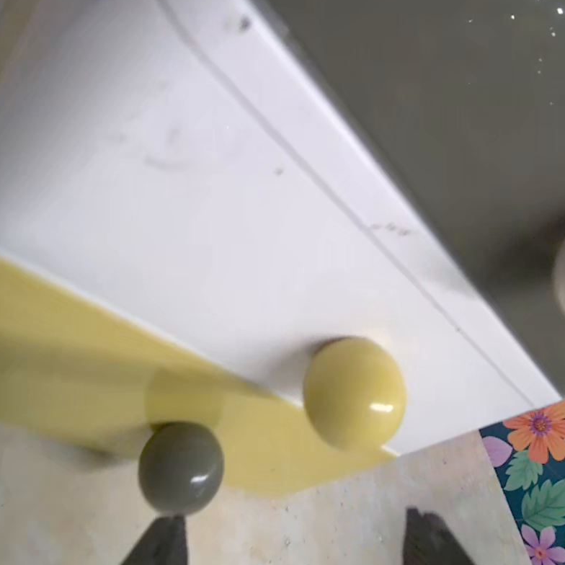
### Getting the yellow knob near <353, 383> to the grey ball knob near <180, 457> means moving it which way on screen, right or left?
Left

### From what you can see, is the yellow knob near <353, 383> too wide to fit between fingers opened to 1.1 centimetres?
Yes

